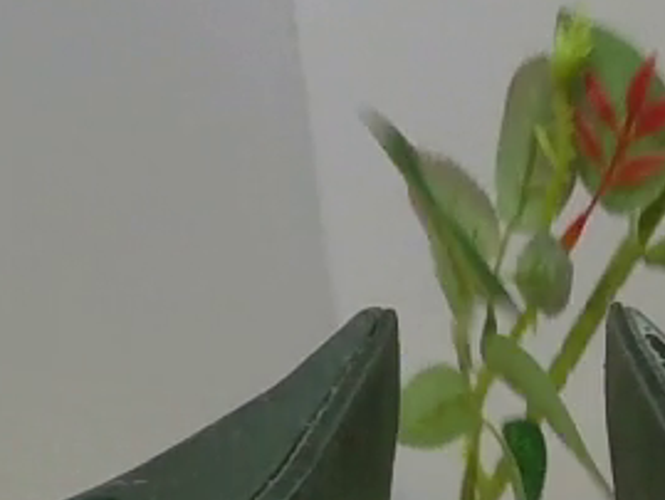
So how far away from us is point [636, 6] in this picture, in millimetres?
Approximately 394 mm
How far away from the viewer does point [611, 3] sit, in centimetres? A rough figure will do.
Approximately 41 cm
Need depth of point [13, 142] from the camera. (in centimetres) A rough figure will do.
Approximately 54 cm
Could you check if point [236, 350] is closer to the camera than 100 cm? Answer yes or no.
Yes
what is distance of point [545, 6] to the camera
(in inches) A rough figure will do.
Approximately 17 in
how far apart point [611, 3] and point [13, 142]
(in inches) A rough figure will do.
Approximately 12 in
